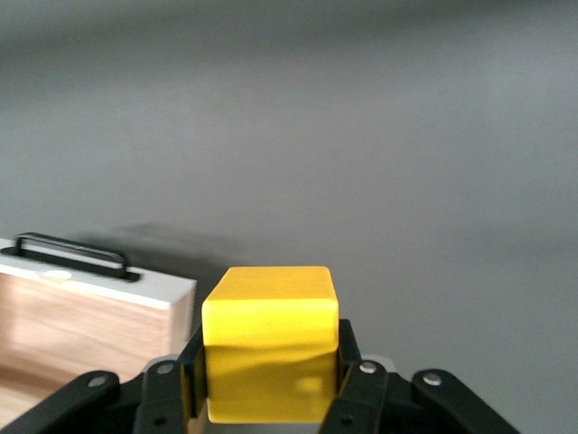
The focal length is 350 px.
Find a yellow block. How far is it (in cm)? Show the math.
Pixel: (269, 316)
Opposite edges: (204, 344), (337, 344)
Span in the image = 337 - 204 = 133 px
Physical span ≈ 4.9 cm
Distance = focal length × physical span / span in the image = 350 × 4.9 / 133 = 12.9 cm
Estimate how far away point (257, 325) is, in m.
0.128
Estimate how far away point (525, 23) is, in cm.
45.9
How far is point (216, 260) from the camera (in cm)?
59.9
